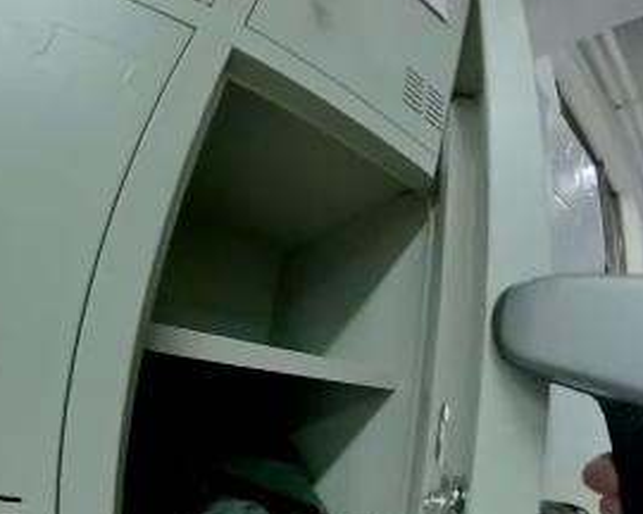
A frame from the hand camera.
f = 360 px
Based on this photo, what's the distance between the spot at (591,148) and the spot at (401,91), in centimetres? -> 543.0 cm
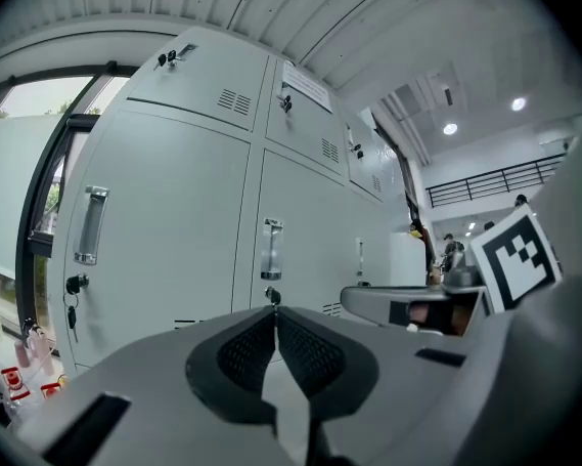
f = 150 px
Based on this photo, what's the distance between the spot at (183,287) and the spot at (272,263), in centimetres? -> 14.9 cm
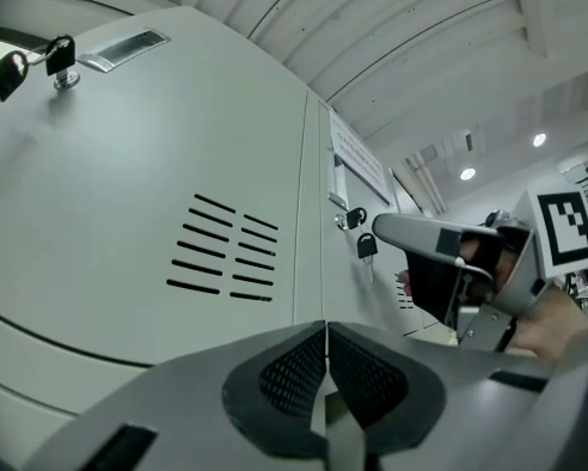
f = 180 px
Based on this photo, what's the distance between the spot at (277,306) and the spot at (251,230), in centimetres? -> 5.9 cm
